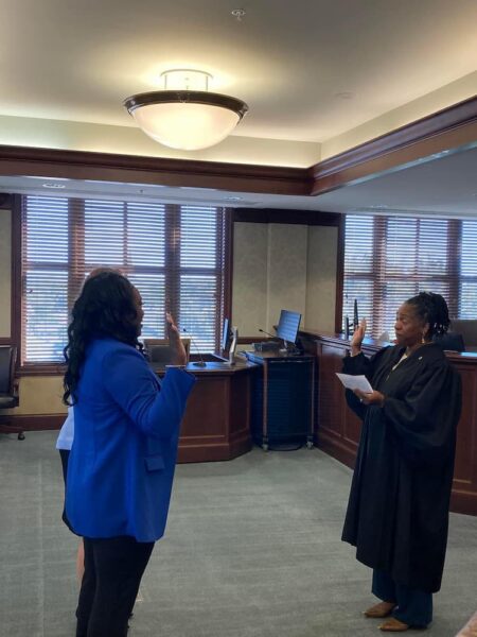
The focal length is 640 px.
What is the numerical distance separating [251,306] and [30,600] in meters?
4.60

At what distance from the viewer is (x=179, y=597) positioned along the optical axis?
10.6ft

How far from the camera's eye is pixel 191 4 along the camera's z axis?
121 inches

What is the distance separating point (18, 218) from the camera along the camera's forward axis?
21.9 feet

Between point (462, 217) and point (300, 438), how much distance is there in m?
3.87

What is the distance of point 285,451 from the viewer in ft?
20.2

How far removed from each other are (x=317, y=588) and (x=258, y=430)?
293cm

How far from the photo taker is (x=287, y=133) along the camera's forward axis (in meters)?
5.80

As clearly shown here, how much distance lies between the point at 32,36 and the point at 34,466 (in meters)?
3.44

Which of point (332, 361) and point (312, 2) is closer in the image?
point (312, 2)

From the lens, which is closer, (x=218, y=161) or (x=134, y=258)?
(x=218, y=161)

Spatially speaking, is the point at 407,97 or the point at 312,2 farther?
the point at 407,97

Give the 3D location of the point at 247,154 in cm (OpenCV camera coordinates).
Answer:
(8, -151, 595)

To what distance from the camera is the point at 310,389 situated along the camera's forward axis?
6.36m

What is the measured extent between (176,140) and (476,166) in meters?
2.20

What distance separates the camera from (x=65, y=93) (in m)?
4.71

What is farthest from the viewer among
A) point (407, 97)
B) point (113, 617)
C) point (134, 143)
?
point (134, 143)

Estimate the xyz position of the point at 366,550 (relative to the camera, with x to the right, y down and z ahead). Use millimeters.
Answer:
(559, 1013, 2820)

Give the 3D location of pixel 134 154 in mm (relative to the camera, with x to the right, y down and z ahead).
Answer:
(-910, -1427, 5617)

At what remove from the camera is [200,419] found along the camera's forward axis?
572 cm

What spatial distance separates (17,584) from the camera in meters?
3.30

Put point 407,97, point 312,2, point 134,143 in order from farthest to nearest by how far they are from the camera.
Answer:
point 134,143 → point 407,97 → point 312,2

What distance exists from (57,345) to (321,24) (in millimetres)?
4683
